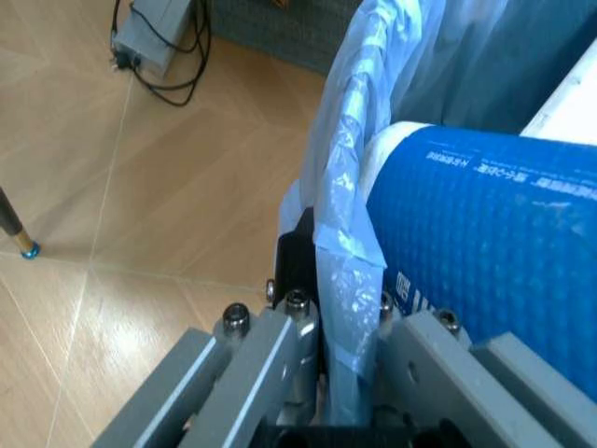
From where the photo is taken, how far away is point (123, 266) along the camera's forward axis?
2.530 feet

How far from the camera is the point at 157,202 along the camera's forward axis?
0.834 metres

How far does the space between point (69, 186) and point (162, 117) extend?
0.278 meters

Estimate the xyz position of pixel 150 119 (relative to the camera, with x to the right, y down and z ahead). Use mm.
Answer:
(-428, -230, 886)

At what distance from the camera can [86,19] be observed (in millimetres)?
908

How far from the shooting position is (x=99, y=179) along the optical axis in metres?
0.805

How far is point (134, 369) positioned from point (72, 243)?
0.928 ft

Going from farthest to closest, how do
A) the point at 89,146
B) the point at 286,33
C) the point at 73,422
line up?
1. the point at 286,33
2. the point at 89,146
3. the point at 73,422

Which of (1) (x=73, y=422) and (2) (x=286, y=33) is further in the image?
(2) (x=286, y=33)

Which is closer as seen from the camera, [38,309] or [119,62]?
[38,309]

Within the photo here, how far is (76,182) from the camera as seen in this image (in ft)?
2.581

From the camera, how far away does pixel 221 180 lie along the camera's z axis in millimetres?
904

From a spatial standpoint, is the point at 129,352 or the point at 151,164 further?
the point at 151,164

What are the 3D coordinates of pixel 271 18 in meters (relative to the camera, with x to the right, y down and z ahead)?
(-0.081, -0.500, 0.979)

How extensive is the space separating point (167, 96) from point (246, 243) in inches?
16.34

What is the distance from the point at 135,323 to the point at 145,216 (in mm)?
212

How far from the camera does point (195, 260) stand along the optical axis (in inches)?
32.53

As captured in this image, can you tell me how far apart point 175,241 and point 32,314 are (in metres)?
0.331

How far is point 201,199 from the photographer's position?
872 mm

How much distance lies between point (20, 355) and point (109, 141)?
434mm

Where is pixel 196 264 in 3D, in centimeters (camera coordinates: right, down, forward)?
(-27.2, 8.1, 82.4)

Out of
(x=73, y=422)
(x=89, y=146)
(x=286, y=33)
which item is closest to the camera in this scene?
(x=73, y=422)

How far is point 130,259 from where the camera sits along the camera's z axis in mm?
780
